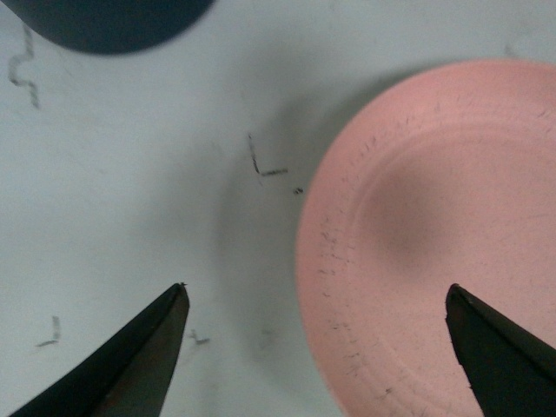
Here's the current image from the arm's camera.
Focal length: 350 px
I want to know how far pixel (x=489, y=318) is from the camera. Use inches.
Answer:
3.3 in
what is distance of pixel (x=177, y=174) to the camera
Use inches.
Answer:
8.6 in
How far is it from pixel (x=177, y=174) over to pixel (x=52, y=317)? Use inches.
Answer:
4.5 in
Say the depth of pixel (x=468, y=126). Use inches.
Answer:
8.3 in
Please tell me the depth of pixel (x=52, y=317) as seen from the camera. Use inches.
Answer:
8.1 in
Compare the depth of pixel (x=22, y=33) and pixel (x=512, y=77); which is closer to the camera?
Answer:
pixel (x=512, y=77)
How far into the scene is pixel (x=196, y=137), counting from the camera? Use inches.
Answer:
8.8 in
